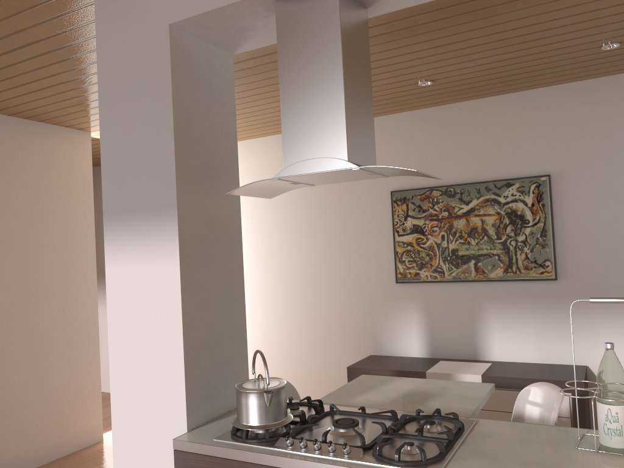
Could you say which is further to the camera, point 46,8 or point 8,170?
point 8,170

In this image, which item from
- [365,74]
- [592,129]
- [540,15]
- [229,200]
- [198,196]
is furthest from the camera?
[592,129]

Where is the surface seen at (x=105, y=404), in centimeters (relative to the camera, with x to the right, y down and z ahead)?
(-225, 185, 588)

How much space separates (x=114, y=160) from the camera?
218 centimetres

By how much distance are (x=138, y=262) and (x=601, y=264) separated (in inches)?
131

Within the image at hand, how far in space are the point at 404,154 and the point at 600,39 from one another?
1.79 m

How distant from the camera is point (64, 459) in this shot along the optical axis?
4297 millimetres

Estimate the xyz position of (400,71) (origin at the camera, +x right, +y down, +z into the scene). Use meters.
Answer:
(0.58, -1.07, 3.57)

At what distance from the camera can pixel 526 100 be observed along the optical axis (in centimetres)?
419

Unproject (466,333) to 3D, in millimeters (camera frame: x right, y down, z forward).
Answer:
(1258, 806, 4401)

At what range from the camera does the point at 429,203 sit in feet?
14.9

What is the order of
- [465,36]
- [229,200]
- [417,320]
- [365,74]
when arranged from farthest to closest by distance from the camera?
[417,320]
[465,36]
[229,200]
[365,74]

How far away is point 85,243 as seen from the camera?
4.66 metres

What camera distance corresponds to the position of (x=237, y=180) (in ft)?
7.75

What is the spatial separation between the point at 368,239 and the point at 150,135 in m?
2.99

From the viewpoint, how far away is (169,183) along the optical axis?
2.04 meters

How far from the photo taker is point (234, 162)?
2351mm

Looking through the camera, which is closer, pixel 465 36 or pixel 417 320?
pixel 465 36

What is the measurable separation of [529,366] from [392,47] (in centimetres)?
252

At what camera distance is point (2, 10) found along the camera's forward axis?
243 centimetres

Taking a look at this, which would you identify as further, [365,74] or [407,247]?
[407,247]

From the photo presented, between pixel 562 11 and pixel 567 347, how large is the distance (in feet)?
8.02

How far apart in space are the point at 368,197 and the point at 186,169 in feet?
9.57
